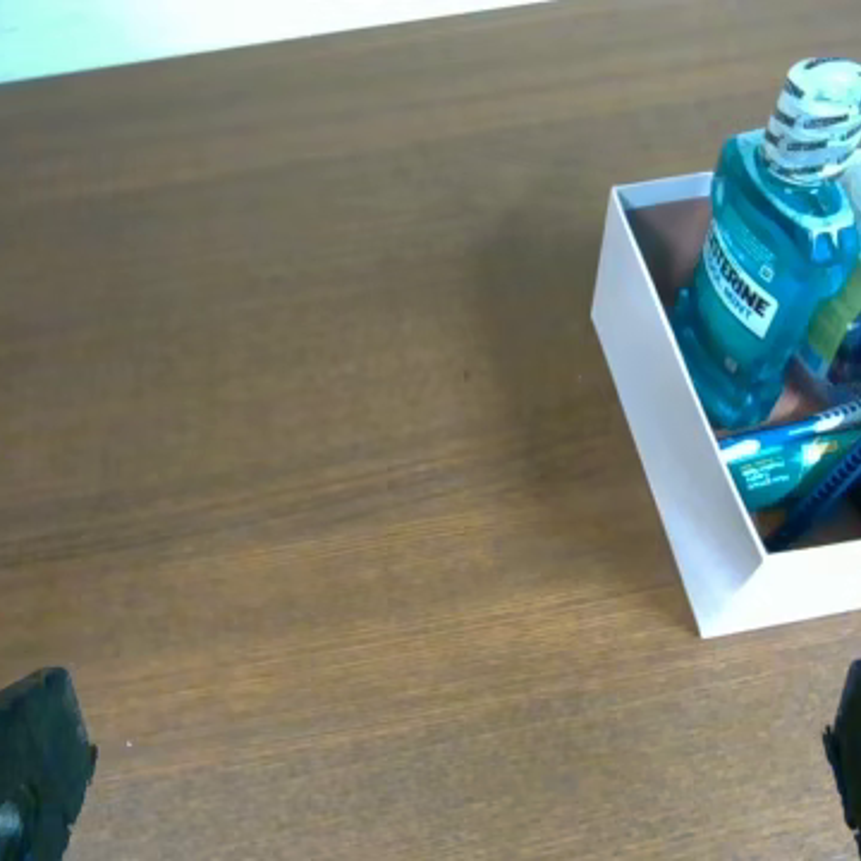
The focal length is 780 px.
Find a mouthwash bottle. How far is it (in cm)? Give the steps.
Location: (780, 247)
Edges: (712, 221), (852, 264)
Span in the image = √((852 − 712)² + (264 − 221)²) = 146 px
Physical span ≈ 6.0 cm
Depth = focal length × physical span ÷ span in the image = 780 × 6.0 ÷ 146 = 32.1 cm
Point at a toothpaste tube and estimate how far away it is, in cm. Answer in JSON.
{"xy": [776, 469], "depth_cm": 36.8}
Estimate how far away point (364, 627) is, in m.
0.35
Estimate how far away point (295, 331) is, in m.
0.45
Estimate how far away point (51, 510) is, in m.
0.39
